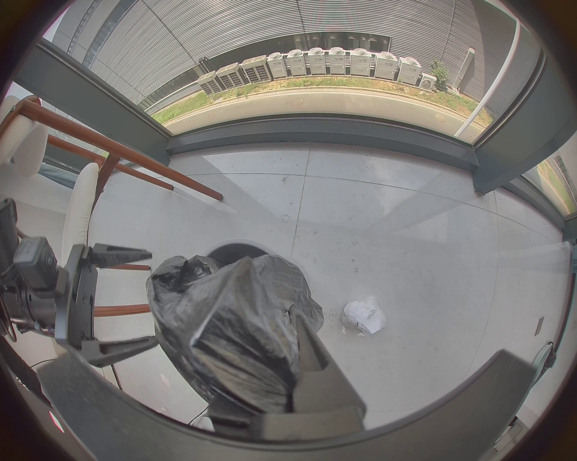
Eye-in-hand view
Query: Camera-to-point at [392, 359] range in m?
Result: Around 0.347 metres
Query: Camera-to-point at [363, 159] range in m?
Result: Around 0.466 metres
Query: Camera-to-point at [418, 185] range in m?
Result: Around 0.409 metres
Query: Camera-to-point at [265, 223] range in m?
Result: Around 0.512 metres
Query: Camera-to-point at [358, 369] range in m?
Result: Around 0.368 metres
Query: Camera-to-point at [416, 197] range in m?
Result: Around 0.408 metres
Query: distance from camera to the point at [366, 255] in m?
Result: Around 0.424 metres
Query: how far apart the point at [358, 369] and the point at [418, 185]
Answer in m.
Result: Around 0.623 metres
